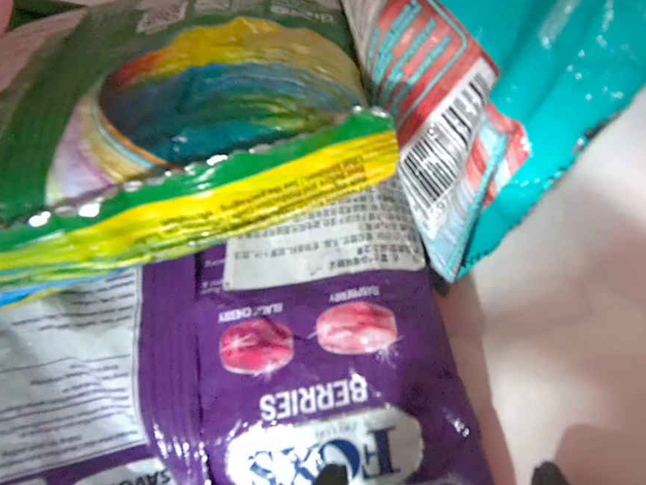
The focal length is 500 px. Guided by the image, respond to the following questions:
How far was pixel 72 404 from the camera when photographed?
0.150 meters

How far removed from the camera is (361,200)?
12.3cm

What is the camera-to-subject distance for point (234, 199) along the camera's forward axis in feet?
0.341

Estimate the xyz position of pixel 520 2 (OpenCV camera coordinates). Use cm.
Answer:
(3.0, -3.4, 6.9)

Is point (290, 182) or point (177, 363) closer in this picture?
point (290, 182)

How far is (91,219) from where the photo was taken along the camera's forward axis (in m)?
0.109

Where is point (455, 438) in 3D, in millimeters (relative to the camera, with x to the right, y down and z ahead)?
(29, 39, 107)

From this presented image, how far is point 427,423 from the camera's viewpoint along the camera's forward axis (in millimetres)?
108

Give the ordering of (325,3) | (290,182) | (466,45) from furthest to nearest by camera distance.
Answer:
(325,3) > (290,182) > (466,45)

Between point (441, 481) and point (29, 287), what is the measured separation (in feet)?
0.307

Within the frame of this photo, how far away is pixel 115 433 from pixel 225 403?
3.4 centimetres

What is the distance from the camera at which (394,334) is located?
0.370 feet

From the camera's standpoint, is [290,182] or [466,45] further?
[290,182]

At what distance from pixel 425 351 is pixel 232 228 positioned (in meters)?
0.048

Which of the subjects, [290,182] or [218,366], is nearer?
[290,182]

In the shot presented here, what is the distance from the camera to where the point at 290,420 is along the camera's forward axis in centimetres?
11.6

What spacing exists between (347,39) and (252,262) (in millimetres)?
55

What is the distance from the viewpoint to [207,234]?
4.33 inches

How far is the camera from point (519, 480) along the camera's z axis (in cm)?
10.5

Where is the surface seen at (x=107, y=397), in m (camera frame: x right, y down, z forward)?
(-0.051, 0.036, 0.145)

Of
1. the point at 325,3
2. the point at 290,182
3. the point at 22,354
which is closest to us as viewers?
the point at 290,182

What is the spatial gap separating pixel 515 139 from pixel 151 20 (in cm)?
9.5

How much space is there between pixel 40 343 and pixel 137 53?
80mm
